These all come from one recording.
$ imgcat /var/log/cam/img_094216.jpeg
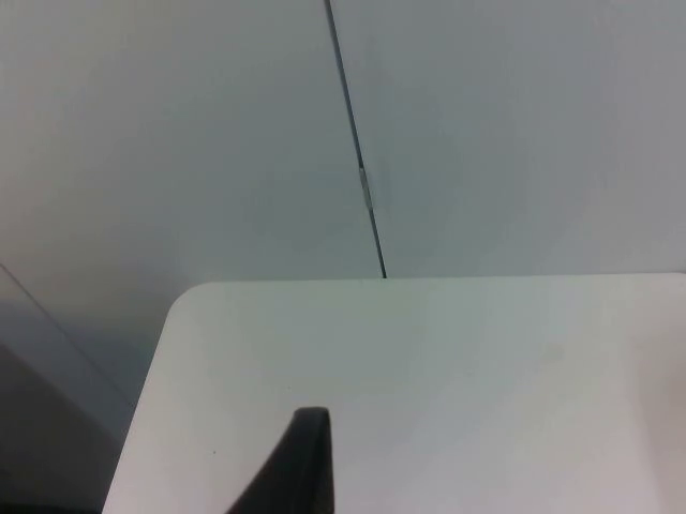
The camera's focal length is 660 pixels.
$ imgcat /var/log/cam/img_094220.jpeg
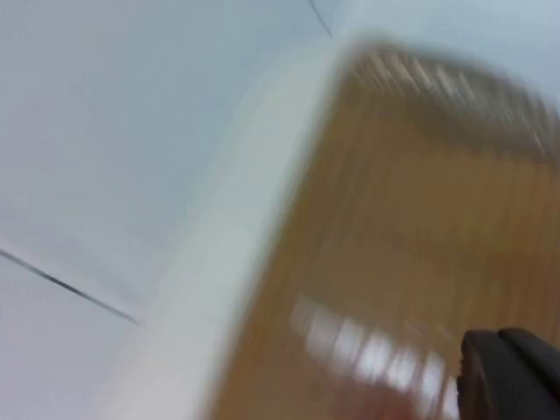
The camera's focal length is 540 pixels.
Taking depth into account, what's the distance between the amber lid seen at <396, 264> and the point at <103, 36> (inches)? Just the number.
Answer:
12
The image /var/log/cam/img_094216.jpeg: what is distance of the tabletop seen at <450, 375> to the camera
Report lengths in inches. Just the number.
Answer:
22
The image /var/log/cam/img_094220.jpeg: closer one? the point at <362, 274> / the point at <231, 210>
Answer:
point at <362, 274>
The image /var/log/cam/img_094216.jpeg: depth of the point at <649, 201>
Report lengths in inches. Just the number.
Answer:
20
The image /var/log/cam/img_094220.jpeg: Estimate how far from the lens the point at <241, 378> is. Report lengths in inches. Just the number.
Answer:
19
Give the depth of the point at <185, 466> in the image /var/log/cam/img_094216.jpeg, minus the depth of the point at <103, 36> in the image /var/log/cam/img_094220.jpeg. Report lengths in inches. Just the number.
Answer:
4
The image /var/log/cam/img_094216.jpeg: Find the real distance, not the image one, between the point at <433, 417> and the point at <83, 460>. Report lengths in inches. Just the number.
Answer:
31
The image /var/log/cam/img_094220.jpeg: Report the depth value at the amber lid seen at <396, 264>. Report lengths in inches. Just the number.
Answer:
18
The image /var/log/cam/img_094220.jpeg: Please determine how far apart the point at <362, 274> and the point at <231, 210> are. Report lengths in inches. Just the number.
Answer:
7
